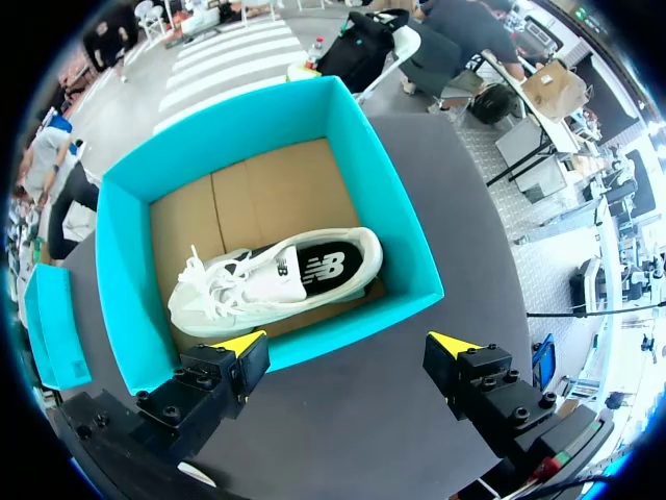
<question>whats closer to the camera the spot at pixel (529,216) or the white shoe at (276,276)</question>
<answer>Should be the white shoe at (276,276).</answer>
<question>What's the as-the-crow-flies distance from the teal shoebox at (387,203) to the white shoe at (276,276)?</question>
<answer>Straight line: 0.138 meters.</answer>
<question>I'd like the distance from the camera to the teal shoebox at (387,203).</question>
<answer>I'd say 0.230 meters.</answer>
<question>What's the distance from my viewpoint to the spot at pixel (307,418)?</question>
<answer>It's about 0.272 meters away.</answer>
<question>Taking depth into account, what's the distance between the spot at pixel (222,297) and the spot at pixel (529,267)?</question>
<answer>I get 1.967 meters.</answer>
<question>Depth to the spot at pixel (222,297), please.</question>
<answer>It's 0.204 meters away.</answer>
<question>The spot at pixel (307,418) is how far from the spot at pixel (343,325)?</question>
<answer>It's about 0.201 meters.</answer>
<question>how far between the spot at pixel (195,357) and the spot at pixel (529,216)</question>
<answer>Estimated: 2.209 meters.</answer>
